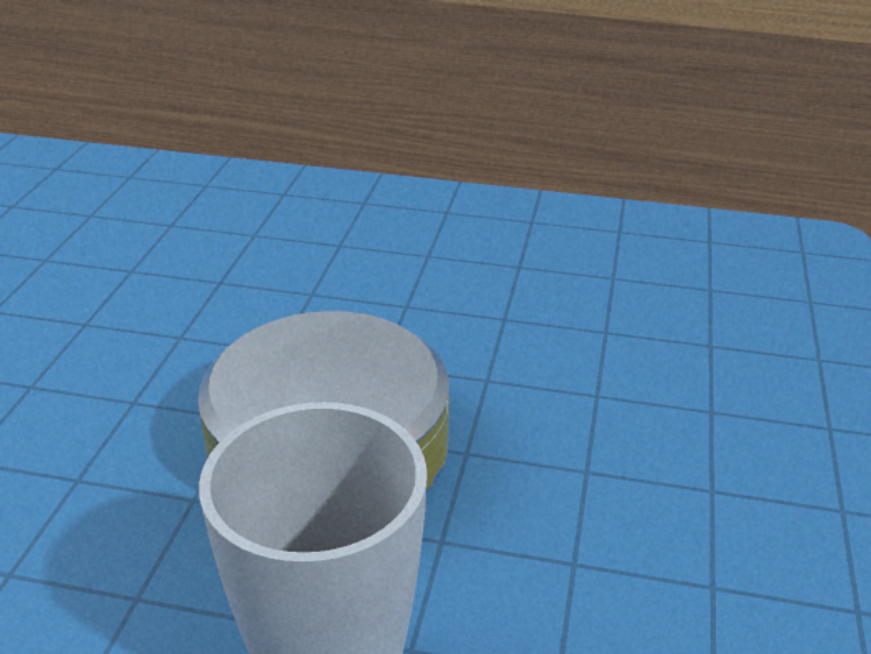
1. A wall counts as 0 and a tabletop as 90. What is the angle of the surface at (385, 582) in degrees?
~4 degrees.
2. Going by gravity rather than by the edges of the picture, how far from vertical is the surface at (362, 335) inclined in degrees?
~90 degrees.
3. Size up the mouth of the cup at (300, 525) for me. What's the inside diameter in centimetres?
~4.8 cm.
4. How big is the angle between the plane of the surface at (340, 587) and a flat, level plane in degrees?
~87 degrees.
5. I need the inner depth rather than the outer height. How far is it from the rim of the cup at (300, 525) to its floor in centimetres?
~7.8 cm.
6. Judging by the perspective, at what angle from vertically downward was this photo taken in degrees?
~55 degrees.
